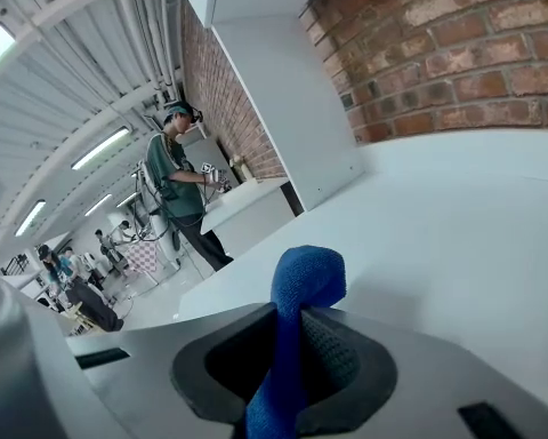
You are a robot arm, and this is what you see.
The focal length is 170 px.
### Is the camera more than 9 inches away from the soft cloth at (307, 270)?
No

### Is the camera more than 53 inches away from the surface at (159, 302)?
Yes

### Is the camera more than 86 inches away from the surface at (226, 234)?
No

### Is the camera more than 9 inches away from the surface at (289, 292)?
No

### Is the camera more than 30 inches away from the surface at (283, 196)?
Yes

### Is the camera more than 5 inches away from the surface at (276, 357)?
No

